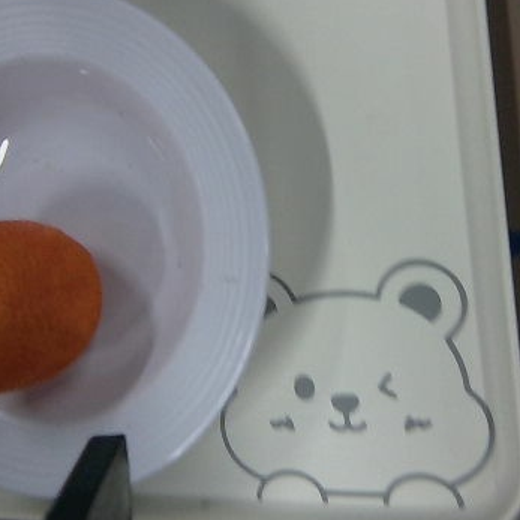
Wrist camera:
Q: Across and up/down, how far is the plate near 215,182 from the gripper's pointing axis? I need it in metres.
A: left: 0.040 metres / up: 0.050 metres
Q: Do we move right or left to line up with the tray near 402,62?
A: right
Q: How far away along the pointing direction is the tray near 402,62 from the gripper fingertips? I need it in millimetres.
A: approximately 130 millimetres
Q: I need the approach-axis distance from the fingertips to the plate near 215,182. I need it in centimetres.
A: approximately 12.7 centimetres
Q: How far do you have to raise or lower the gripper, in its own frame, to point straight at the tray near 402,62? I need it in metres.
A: up: 0.098 metres
